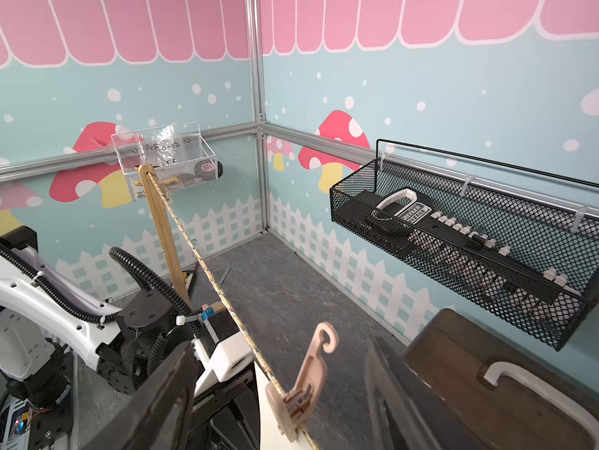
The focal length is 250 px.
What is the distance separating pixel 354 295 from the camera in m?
0.850

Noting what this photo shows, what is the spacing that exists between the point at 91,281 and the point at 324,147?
83.9cm

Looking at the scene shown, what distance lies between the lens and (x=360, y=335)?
71.0 centimetres

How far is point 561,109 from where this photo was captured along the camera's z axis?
388 mm

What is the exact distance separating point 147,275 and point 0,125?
61.0 cm

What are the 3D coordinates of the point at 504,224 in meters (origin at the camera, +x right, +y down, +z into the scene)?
(0.334, -0.002, 0.447)

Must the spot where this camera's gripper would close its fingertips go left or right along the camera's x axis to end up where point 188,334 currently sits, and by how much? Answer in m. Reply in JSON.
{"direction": "left", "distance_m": 0.124}

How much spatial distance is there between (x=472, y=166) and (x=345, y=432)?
1.769 ft

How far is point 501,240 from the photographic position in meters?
0.461

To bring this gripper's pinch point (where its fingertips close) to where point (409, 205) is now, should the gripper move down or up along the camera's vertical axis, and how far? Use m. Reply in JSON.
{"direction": "up", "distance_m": 0.084}

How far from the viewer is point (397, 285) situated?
70.9 cm

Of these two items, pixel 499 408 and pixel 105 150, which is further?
pixel 105 150

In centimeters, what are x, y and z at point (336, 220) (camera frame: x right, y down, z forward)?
(7.6, -1.1, 54.4)

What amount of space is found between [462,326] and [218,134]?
2.696 ft

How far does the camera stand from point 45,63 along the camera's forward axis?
1.734 ft

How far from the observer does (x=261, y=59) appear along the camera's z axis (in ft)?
2.742

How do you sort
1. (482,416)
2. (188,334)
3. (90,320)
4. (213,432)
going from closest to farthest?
(213,432)
(188,334)
(90,320)
(482,416)

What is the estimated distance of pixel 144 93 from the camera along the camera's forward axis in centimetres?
67.6

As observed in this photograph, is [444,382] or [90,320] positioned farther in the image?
[444,382]

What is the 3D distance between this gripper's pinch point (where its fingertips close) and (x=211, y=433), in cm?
21.2

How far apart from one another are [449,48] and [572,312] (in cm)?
41.4

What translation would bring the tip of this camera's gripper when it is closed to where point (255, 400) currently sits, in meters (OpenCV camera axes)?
(-0.037, 0.116, 0.158)

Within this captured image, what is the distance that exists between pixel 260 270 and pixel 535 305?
0.709 m

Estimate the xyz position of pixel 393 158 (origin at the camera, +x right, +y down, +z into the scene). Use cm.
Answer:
(20.4, -13.8, 57.1)

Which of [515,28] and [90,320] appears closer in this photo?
[90,320]

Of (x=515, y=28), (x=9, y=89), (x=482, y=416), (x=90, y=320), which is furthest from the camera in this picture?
(x=9, y=89)

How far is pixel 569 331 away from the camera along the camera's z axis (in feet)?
1.015
